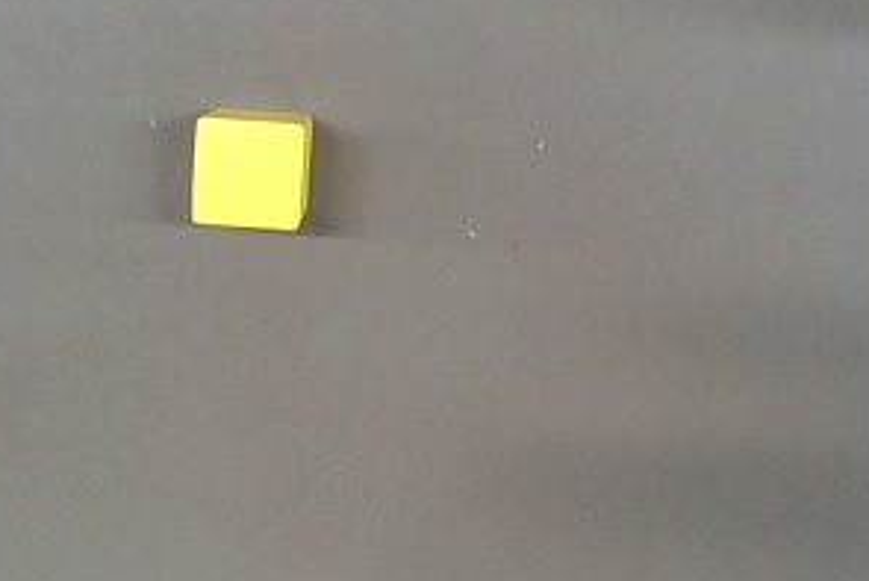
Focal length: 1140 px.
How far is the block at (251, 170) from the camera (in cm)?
52.0
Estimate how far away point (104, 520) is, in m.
0.615
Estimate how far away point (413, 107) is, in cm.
56.1
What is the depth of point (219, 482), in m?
0.608
